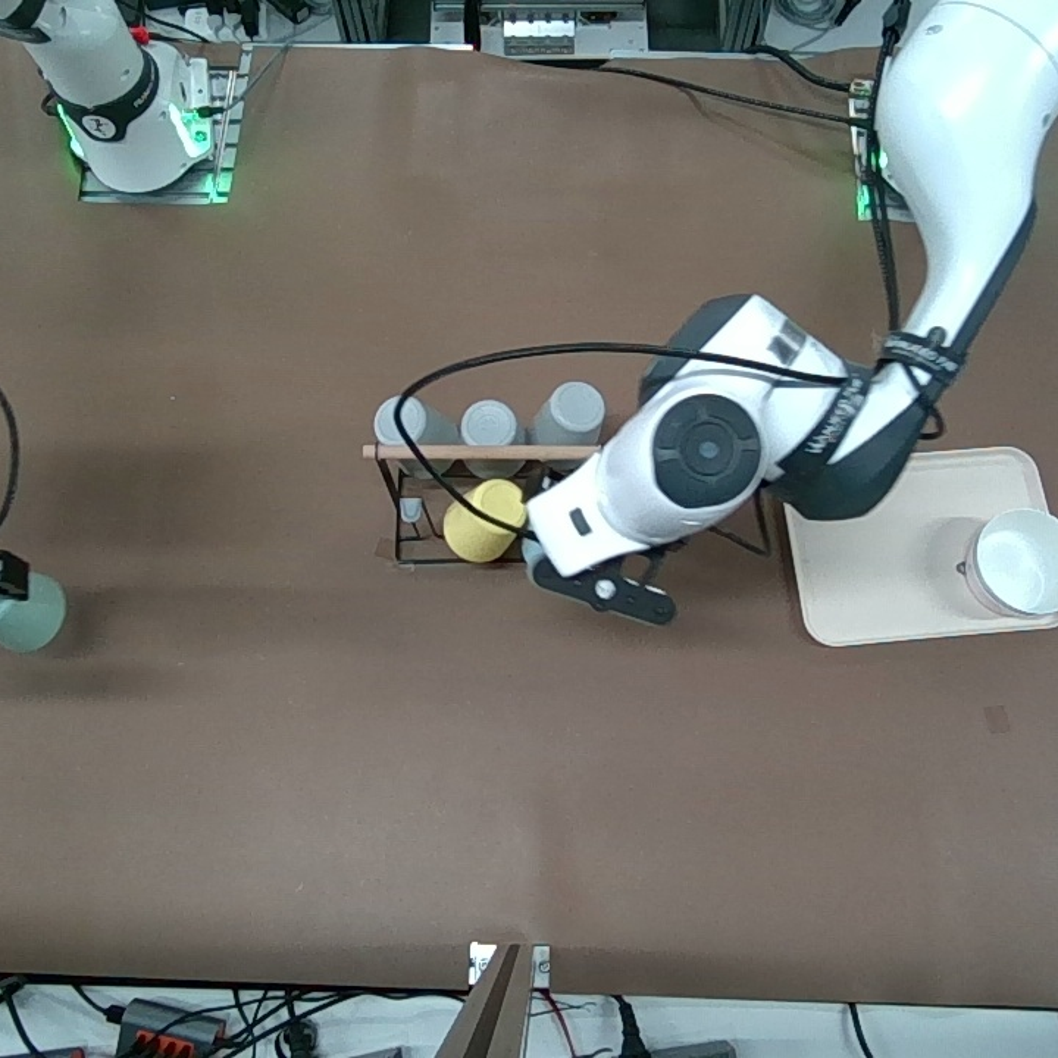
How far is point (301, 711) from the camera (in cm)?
105.1
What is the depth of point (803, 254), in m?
1.238
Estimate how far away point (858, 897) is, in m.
0.988
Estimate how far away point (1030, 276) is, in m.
1.227
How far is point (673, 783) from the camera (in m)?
1.027
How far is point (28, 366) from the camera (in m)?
1.190
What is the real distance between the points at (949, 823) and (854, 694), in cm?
16.1
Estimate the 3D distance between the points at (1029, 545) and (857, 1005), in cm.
53.1
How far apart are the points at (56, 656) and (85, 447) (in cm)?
25.6
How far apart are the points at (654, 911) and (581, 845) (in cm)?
9.8
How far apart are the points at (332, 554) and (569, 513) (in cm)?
47.3
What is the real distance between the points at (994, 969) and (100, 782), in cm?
94.8
